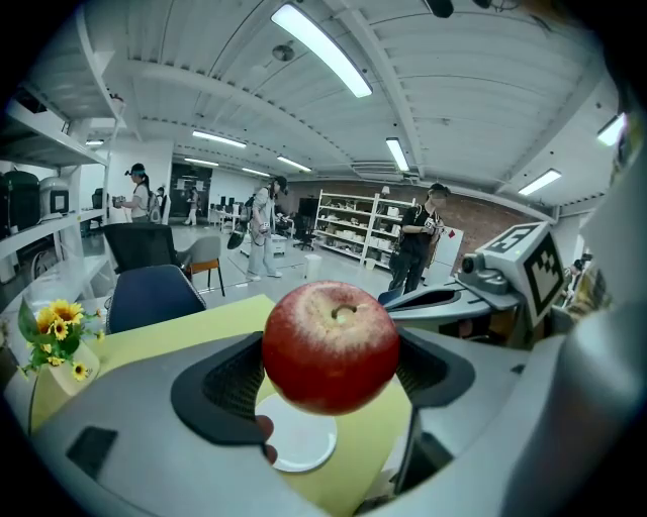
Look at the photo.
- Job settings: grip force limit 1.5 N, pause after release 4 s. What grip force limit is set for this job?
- The grip force limit is 1.5 N.
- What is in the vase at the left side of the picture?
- Yellow flowers
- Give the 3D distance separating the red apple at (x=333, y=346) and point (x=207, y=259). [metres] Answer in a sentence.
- That's roughly 1.71 m.
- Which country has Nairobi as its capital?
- Kenya
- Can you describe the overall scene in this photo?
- A gripper is holding up a piece of fruit above a yellow-green surface in a large indoor workspace. Several people are standing around in the background, with chairs and shelving nearby. Long bright lights hang from the white ceiling.
